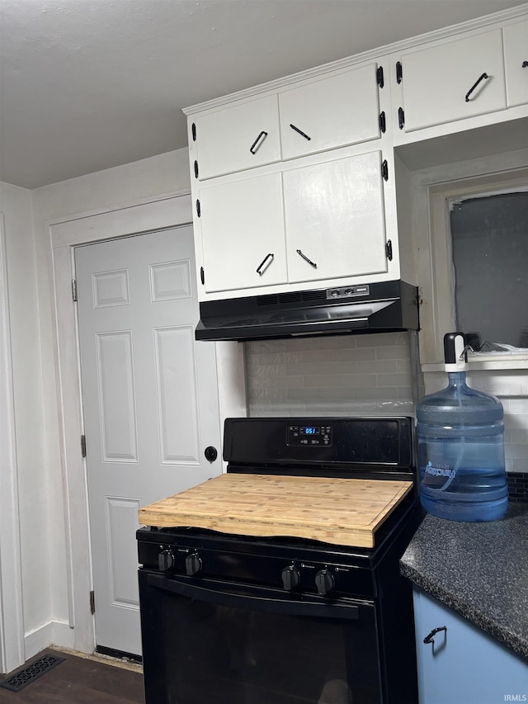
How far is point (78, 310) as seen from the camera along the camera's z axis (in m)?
2.76

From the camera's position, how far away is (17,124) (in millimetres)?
2092

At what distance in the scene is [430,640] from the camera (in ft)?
4.44

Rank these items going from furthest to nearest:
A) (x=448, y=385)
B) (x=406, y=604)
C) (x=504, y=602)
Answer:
1. (x=448, y=385)
2. (x=406, y=604)
3. (x=504, y=602)

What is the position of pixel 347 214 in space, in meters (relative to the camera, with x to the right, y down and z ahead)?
(0.27, -0.44, 1.75)

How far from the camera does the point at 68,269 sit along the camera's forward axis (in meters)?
2.77

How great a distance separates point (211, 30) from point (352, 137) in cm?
52

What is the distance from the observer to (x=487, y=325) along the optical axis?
1954 mm

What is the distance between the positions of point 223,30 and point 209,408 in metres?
1.46

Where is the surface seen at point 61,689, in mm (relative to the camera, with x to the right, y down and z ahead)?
(-877, 1461, 2375)

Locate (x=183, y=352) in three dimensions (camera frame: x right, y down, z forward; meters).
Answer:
(-0.37, 0.00, 2.51)

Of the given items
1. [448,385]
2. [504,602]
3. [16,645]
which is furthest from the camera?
[16,645]

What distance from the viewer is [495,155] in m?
1.86

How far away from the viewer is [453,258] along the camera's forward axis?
201 centimetres

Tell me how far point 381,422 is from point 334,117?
1018 millimetres

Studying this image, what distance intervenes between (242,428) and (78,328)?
3.77 ft

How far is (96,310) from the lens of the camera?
2.72 meters

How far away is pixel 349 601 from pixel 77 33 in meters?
1.69

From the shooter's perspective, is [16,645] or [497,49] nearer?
[497,49]

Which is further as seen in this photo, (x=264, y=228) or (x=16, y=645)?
(x=16, y=645)

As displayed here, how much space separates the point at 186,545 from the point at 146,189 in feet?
5.39

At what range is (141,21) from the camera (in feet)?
4.92

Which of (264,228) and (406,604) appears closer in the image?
(406,604)
